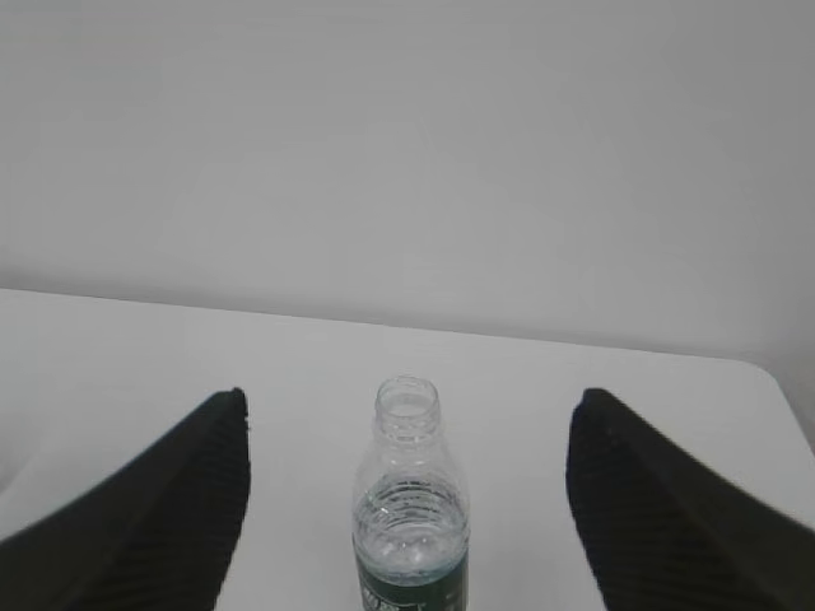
- by how far is the bottle above or below the gripper axis in the wrist cam image
Answer in cm. Round it. Number only. Count up as positive.
= -15
- how far forward along the tool axis is the bottle relative to the finger tips
Answer in cm. Round it. Number only.
= 13
